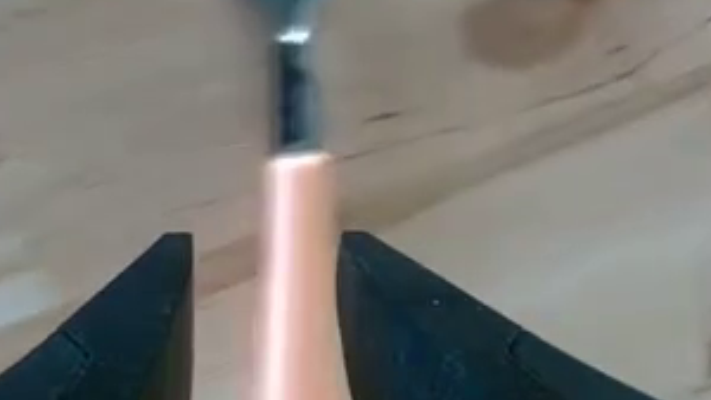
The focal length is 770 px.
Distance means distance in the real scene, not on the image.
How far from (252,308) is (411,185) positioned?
0.04m

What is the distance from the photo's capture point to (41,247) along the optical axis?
0.455 feet

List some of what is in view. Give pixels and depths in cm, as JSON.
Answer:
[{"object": "handle", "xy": [287, 273], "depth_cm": 15.9}]

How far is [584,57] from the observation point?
0.557 ft

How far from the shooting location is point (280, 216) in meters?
0.15

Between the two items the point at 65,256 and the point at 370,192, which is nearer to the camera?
the point at 65,256

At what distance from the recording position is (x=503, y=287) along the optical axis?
0.19 meters

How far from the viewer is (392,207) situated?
0.17m

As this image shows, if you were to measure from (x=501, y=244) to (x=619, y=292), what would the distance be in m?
0.04

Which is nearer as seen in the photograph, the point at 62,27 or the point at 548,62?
the point at 62,27

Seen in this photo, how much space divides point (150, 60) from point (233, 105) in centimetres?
1.8

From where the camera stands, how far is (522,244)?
0.605ft

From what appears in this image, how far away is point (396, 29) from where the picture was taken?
150 mm

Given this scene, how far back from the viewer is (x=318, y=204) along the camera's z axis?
15.6cm

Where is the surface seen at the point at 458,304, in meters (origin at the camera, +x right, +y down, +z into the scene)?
(0.010, 0.011, 0.087)

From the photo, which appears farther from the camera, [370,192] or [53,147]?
[370,192]

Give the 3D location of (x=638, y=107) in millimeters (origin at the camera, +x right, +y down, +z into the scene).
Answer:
(60, -21, 181)
